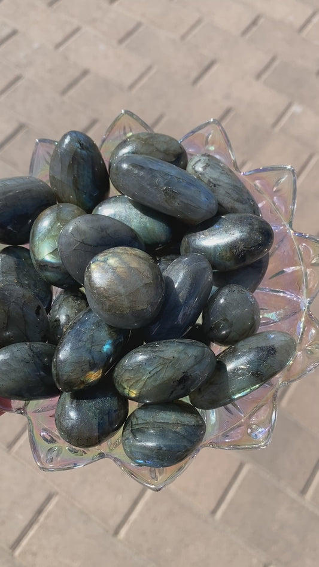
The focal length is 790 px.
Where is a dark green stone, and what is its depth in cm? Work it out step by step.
Location: (244, 369)
Endpoints: (194, 405), (291, 337)
Apparent size = sqrt((291 - 194)^2 + (405 - 337)^2) = 118 px
Physical size ≈ 6.1 cm
Depth = focal length * physical size / apparent size = 790 * 6.1 / 118 = 40.8 cm
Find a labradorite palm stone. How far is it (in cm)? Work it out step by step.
Location: (164, 188)
Endpoints: (112, 165), (215, 211)
Apparent size = sqrt((215 - 112)^2 + (211 - 165)^2) = 113 px
Physical size ≈ 6.2 cm
Depth = focal length * physical size / apparent size = 790 * 6.2 / 113 = 43.3 cm
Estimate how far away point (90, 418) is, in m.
0.397
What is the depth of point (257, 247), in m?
0.435
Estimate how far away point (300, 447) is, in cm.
60.5
